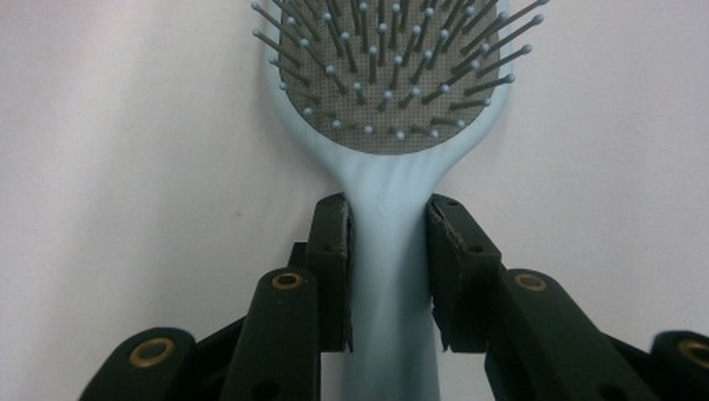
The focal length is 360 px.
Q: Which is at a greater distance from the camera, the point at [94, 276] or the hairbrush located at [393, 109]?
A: Farther: the point at [94, 276]
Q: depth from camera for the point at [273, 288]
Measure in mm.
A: I'd say 64 millimeters.
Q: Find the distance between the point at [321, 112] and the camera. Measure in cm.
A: About 8.3 centimeters from the camera.
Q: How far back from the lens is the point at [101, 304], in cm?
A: That's 10.9 centimeters.
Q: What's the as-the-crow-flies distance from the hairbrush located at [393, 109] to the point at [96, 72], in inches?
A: approx 4.1 inches
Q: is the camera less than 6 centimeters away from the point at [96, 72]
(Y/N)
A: N
